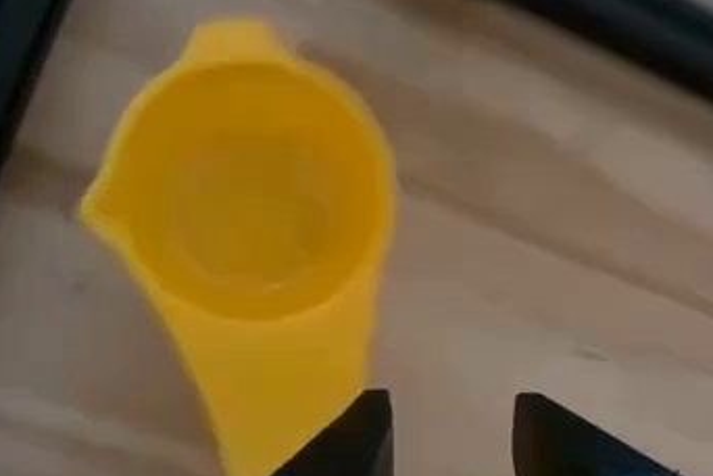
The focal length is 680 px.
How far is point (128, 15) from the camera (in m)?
0.185
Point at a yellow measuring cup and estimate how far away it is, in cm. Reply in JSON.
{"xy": [236, 201], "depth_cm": 18.5}
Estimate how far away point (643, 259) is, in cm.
22.3
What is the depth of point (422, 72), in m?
0.206
